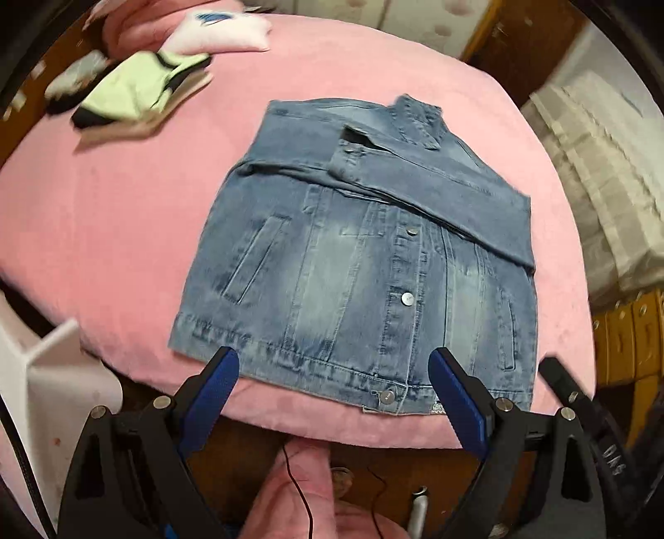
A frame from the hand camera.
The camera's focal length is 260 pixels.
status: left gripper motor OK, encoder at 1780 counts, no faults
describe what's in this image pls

A two-fingered gripper with blue pads is over a pink-covered bed where a denim jacket lies with its sleeves folded across the front, with a small pile of clothes at the upper left.

Checking: how far is the blue denim jacket at (356,265) from my camera right now (centimetres)?

Approximately 31.6 cm.

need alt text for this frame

Blue denim jacket laid out on a pink bed in front of a robotic gripper.

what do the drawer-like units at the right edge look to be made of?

Yellowish-brown wood, by the look

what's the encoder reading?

1780 counts

